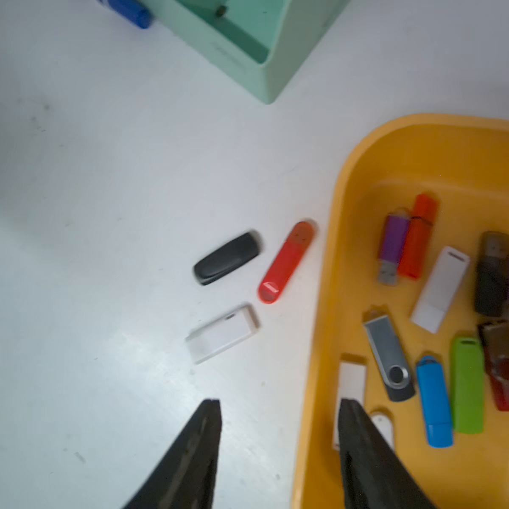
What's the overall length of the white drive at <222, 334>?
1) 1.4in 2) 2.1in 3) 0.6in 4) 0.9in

2

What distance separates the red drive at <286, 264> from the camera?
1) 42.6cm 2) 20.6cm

2

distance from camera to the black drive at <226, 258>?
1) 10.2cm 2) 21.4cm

2

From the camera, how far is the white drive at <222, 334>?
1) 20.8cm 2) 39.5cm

1

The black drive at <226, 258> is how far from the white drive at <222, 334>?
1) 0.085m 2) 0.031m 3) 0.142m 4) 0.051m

4

